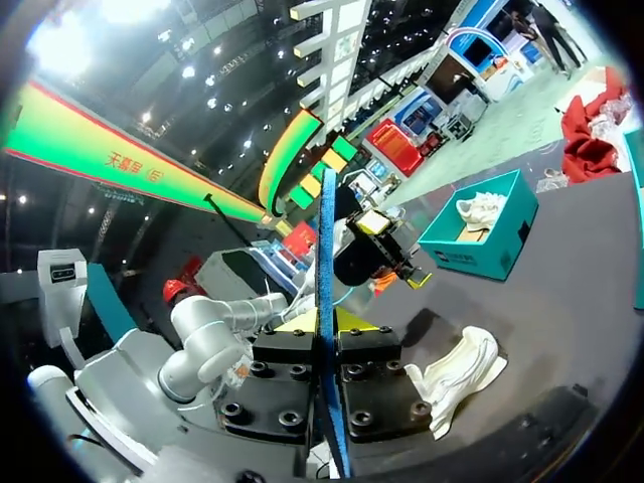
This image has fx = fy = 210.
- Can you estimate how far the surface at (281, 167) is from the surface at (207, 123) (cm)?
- 344.7 centimetres
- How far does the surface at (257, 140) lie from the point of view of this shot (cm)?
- 706.0 centimetres
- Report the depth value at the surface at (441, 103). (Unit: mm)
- 5839 millimetres
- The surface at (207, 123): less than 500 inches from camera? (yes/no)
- Yes
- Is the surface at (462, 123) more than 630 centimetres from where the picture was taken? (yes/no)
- No
